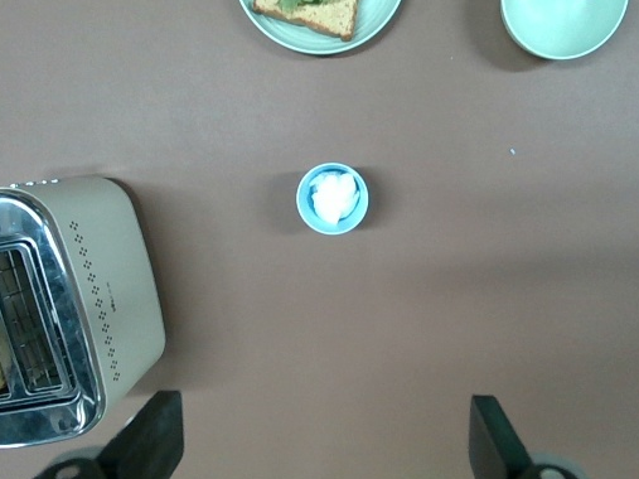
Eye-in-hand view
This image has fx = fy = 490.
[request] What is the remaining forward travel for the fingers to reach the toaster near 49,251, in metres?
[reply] 0.276
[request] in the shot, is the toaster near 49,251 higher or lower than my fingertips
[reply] higher
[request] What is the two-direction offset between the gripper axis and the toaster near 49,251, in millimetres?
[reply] left 268, up 25
